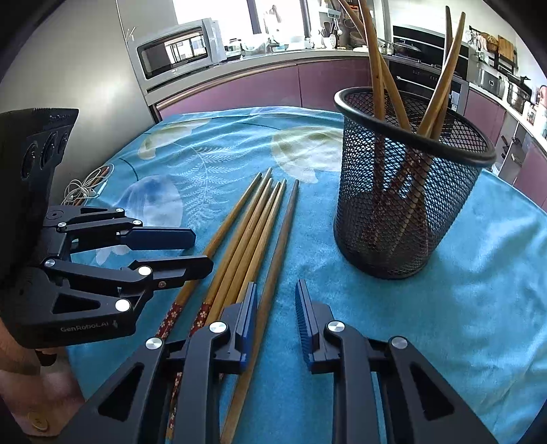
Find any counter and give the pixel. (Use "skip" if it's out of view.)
(259, 64)
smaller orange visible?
No
